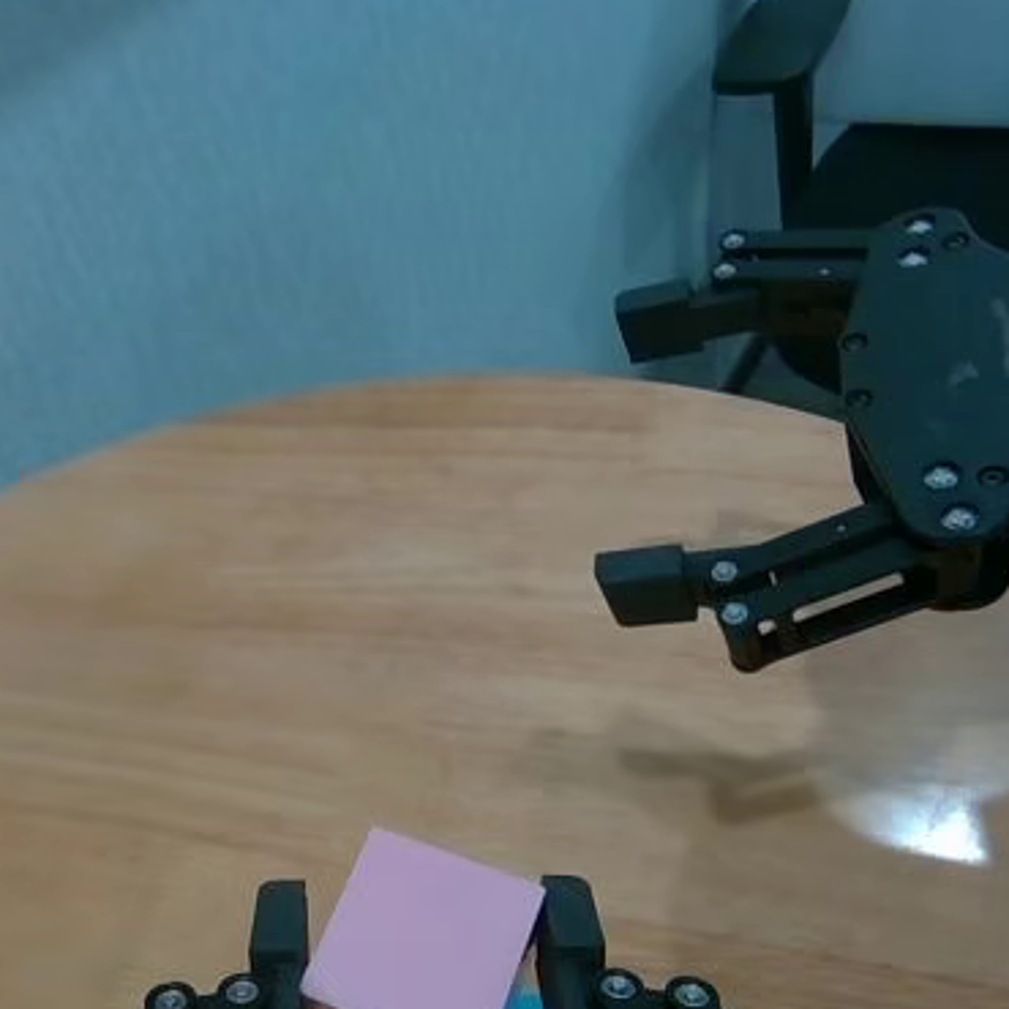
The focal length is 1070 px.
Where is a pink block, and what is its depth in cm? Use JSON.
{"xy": [424, 950], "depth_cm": 16.3}
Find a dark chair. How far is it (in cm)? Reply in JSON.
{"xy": [778, 39], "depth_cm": 97.0}
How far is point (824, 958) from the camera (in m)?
0.260
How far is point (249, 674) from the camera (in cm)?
36.5
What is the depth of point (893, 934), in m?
0.261
